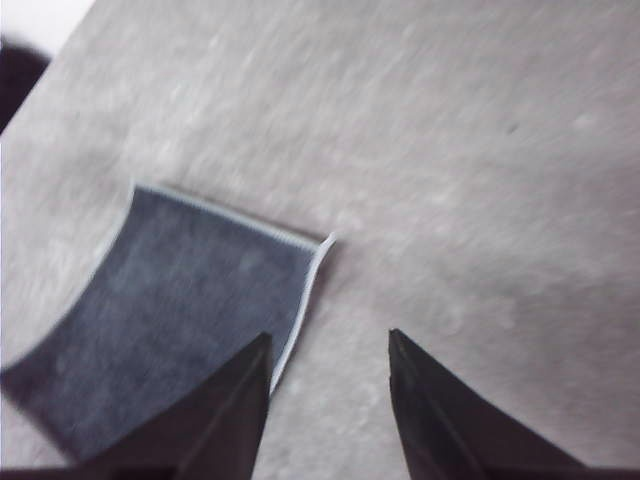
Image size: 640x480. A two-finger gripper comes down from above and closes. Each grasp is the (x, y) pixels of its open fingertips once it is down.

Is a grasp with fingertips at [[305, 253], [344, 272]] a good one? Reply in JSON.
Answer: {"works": true}

